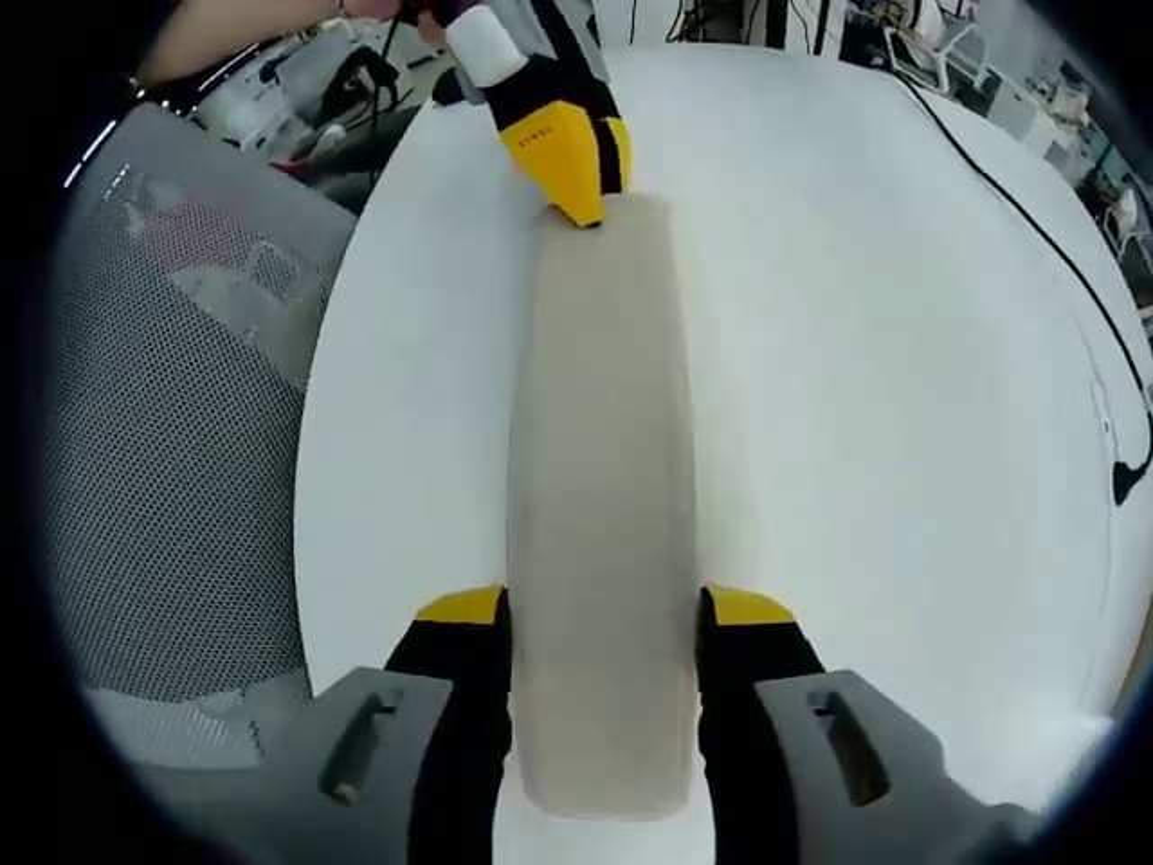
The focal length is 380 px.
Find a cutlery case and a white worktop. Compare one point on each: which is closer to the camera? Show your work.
Cutlery case: pixel (604, 523), depth ≈ 10.7 cm
White worktop: pixel (865, 361), depth ≈ 13.4 cm
Depths: 10.7 < 13.4
Answer: cutlery case
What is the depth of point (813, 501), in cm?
12.3
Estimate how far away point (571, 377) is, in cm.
12.0
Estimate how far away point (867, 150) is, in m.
0.17
